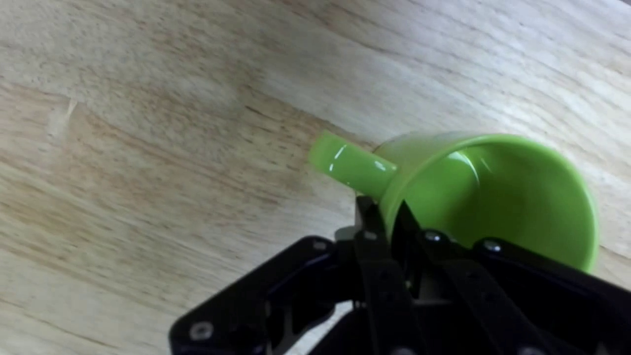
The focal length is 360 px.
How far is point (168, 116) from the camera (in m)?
0.225
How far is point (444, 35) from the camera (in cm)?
22.0
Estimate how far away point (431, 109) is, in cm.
22.7
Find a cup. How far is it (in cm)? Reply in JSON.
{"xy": [522, 197], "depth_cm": 19.2}
